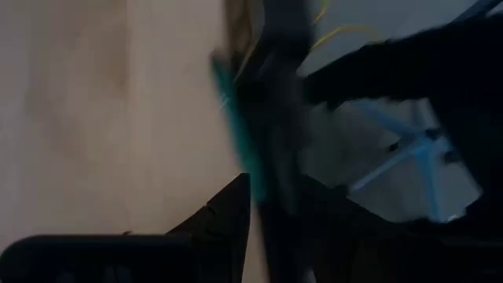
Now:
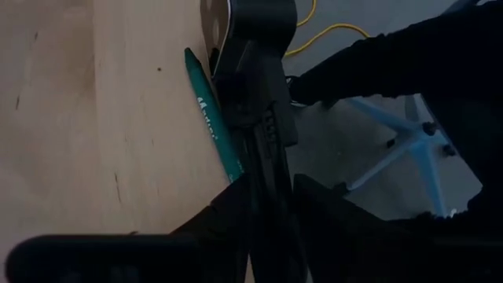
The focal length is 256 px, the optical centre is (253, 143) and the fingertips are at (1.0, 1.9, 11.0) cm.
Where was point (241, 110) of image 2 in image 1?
[260, 108]
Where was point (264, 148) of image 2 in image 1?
[279, 149]
